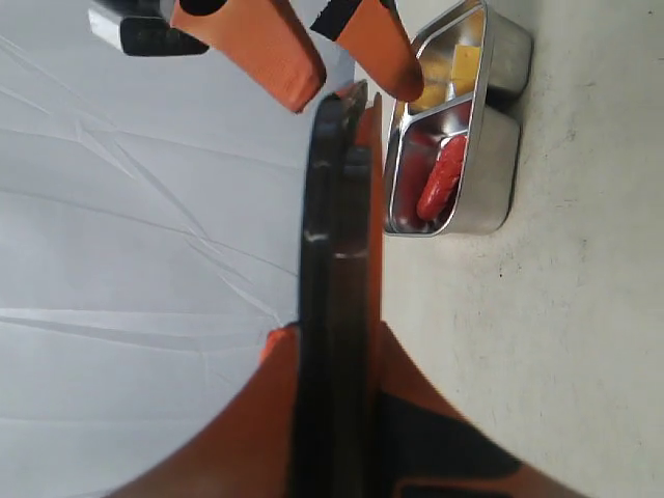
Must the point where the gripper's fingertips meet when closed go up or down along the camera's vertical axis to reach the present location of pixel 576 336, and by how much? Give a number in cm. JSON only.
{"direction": "down", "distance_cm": 4.7}

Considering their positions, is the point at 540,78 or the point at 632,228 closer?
the point at 632,228

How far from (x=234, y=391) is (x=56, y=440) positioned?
0.773ft

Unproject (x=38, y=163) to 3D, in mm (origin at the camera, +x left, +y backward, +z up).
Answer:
(395, -700, 84)

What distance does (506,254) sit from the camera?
44.5 centimetres

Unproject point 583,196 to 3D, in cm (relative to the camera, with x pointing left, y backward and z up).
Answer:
(-18.7, -37.9, 2.1)

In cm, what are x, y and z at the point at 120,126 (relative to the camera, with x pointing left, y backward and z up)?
(30.5, -74.9, 14.4)

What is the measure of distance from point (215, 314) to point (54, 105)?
37.1 centimetres

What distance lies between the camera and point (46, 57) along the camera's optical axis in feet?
2.36

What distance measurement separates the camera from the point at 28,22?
714mm

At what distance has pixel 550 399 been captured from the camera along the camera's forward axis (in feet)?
1.23

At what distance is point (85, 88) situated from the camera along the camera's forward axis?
735 millimetres

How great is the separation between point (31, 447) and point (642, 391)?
690 mm

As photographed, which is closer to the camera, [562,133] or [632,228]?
[632,228]

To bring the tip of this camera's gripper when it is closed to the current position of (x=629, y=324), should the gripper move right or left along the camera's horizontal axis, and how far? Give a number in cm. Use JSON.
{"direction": "right", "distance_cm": 18.9}

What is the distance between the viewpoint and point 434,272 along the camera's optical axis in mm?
544

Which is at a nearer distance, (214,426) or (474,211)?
(214,426)

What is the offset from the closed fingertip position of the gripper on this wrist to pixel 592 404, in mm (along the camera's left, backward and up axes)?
(-173, -224, -87)

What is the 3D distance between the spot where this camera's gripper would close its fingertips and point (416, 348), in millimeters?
452

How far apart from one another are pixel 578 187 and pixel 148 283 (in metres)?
0.58

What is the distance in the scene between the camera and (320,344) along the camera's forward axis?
84 mm

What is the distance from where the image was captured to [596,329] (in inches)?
13.80

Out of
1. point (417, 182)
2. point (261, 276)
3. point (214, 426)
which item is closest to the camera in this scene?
point (214, 426)

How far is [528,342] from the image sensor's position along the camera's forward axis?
404mm

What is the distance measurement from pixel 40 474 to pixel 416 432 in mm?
754

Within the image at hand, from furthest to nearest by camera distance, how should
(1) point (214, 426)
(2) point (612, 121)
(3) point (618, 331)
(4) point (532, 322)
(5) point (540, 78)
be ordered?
(5) point (540, 78), (4) point (532, 322), (2) point (612, 121), (3) point (618, 331), (1) point (214, 426)

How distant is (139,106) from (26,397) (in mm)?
424
